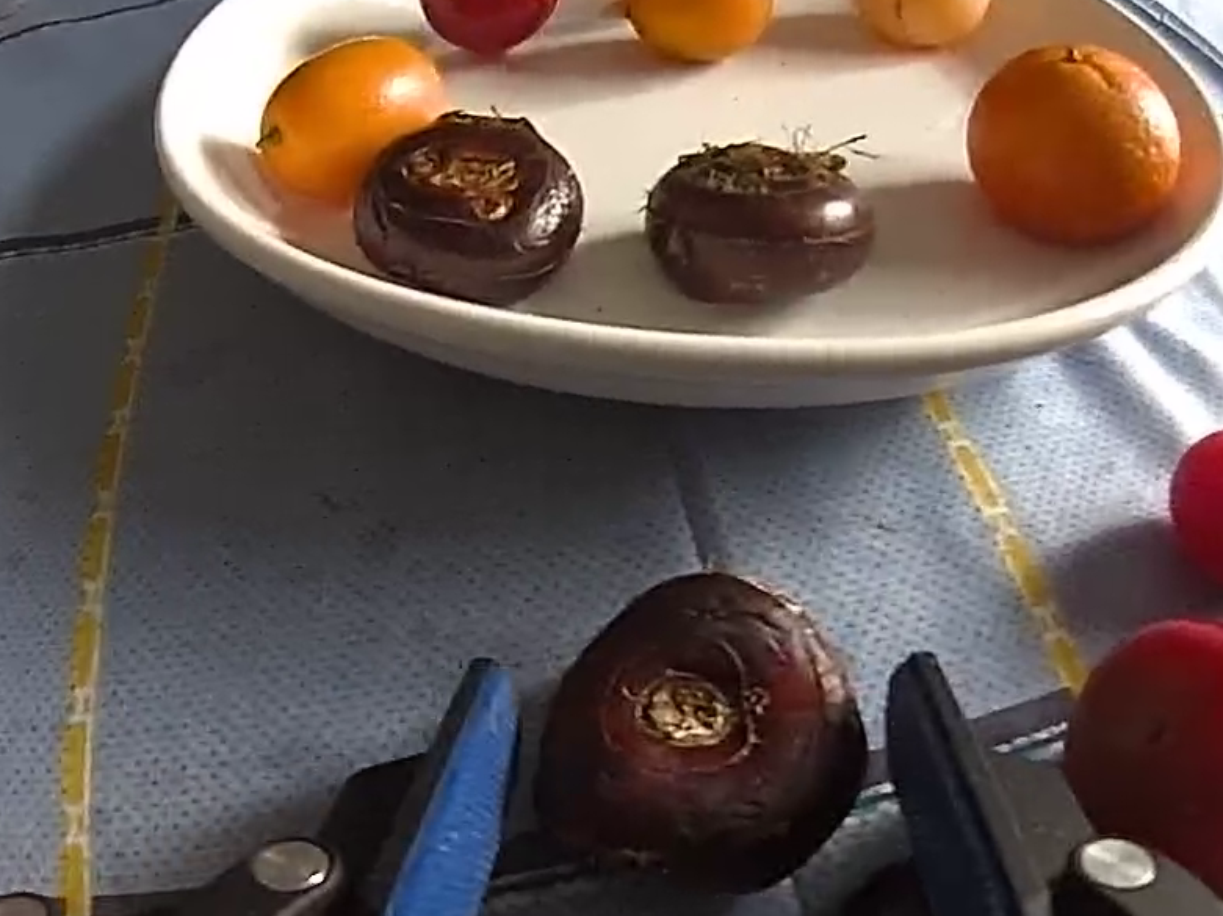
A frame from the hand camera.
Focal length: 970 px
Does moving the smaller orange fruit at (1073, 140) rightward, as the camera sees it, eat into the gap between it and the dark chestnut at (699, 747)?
no
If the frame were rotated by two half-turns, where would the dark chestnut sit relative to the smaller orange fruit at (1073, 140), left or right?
left
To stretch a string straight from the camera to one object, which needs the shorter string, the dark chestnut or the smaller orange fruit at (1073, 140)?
the dark chestnut
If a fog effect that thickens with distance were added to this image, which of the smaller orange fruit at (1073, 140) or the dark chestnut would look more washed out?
the smaller orange fruit
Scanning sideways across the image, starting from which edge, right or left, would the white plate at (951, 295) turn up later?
left
